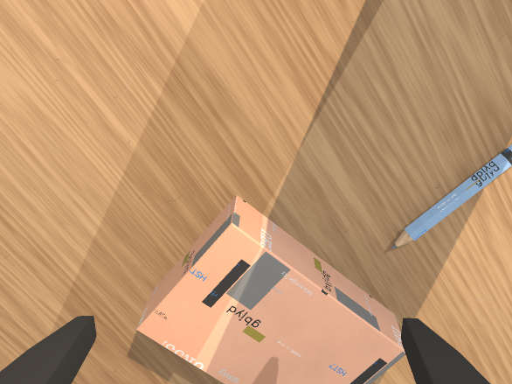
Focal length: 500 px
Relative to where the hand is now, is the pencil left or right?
right
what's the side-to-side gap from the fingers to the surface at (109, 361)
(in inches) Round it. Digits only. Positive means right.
-4
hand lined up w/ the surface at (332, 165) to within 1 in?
no
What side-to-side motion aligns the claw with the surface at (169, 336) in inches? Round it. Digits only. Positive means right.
-2
